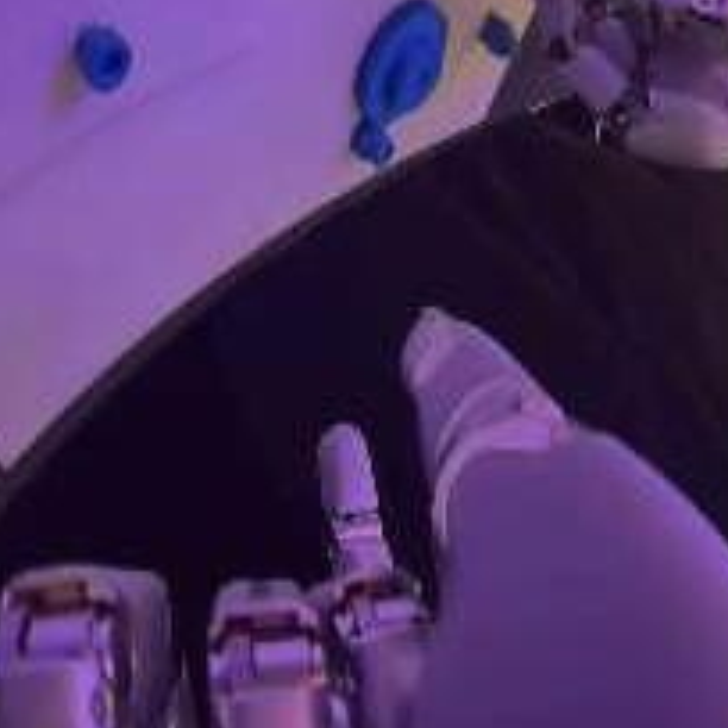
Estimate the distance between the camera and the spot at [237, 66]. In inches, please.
I'd estimate 7.3 inches.
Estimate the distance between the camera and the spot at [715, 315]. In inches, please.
I'd estimate 39.6 inches.
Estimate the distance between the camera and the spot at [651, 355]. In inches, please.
I'd estimate 35.1 inches.
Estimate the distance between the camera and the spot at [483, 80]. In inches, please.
I'd estimate 14.2 inches.
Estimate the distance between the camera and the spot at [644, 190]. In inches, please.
I'd estimate 43.7 inches.
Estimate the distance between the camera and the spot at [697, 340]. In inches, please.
I'd estimate 37.4 inches.
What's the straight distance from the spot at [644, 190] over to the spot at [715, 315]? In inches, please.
Best guess: 12.5 inches.
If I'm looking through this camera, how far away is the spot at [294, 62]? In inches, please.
Roughly 8.3 inches.
